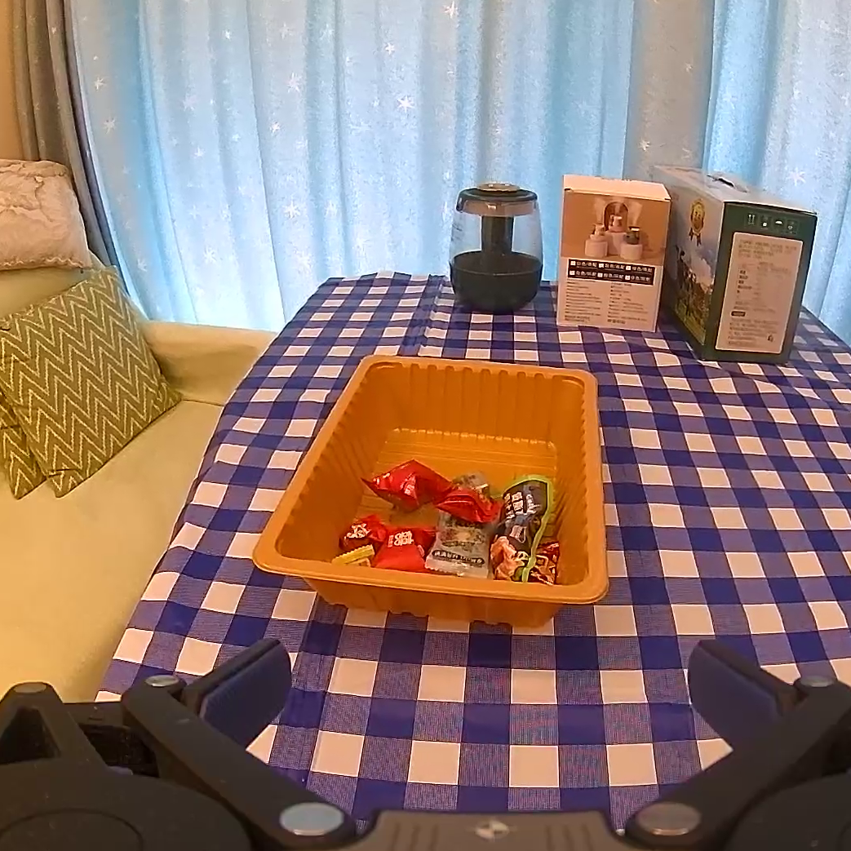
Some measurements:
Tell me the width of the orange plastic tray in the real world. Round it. 22 cm
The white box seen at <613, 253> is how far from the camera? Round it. 71 cm
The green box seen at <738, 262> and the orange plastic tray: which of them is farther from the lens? the green box
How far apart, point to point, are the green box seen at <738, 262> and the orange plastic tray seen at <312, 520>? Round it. 54 cm
